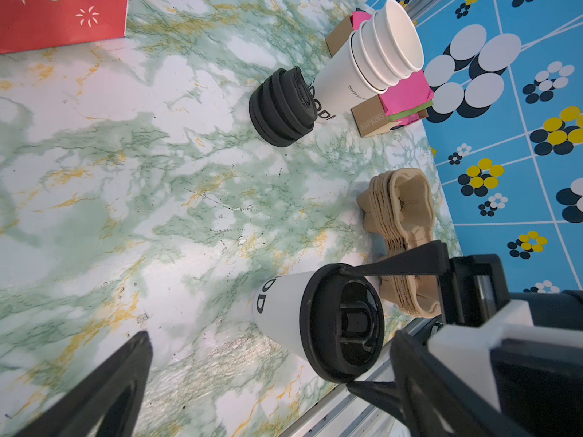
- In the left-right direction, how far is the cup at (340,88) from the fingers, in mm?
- 105 mm to the right
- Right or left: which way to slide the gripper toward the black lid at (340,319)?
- right
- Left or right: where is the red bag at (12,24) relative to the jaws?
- left
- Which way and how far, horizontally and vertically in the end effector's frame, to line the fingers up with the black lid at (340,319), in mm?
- 56 mm to the right / 71 mm down
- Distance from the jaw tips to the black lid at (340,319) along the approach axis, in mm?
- about 68 mm
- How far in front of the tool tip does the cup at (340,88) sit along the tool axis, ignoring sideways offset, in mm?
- about 317 mm
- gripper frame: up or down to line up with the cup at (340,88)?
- up
